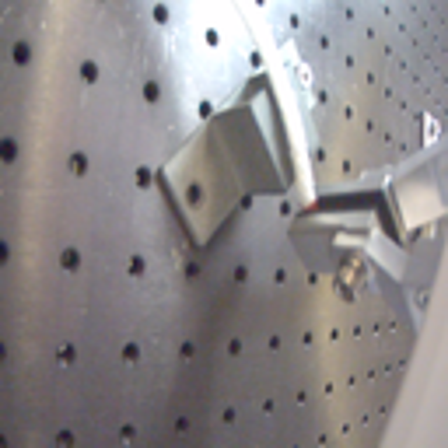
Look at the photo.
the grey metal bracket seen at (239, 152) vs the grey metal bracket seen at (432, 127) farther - the grey metal bracket seen at (432, 127)
